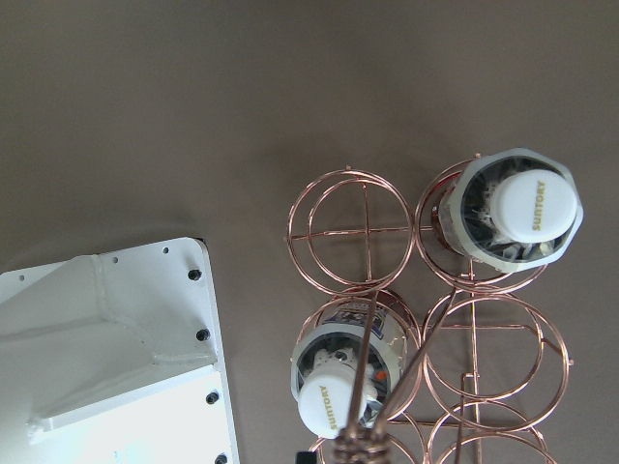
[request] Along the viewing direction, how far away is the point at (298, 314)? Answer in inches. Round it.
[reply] 17 inches
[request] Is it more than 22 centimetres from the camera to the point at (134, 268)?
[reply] yep
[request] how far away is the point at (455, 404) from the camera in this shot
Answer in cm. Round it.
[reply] 39 centimetres
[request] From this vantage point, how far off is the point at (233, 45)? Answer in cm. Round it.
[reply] 46 centimetres
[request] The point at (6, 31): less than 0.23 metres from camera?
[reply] nope
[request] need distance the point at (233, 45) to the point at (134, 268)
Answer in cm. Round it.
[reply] 25 centimetres
